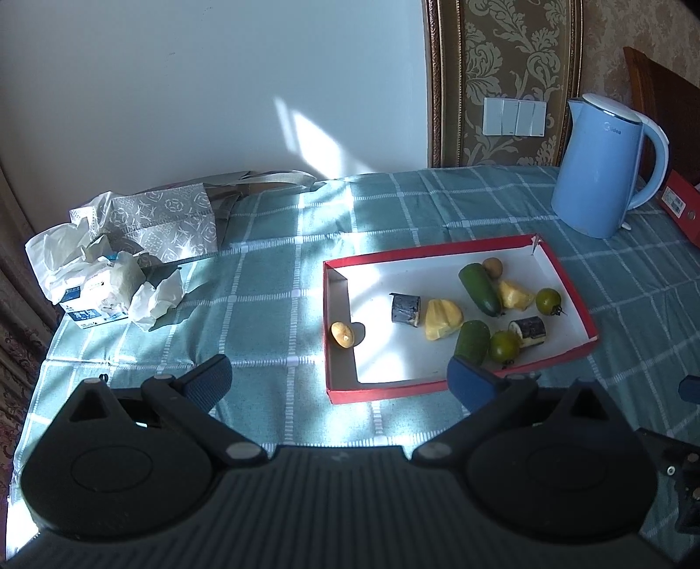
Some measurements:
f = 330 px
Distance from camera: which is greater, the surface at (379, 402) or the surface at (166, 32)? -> surface at (166, 32)
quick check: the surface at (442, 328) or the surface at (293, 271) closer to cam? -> surface at (442, 328)
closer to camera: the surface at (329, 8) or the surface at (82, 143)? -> surface at (329, 8)
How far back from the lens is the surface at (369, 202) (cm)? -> 55.9
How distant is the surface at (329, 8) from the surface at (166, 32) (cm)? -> 35.6
